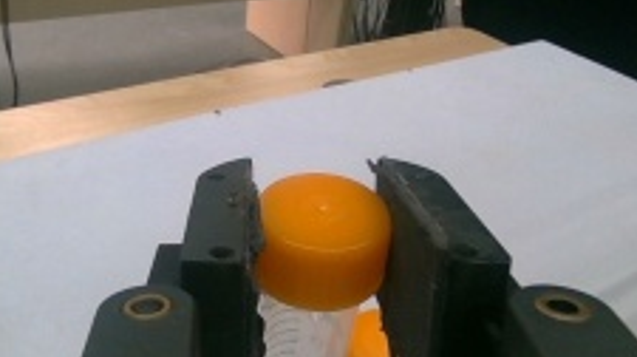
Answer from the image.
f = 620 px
The width across the orange cap located at [324, 216] works out to 2 cm.
Measured from the camera, the orange cap located at [324, 216] is 10 cm away.
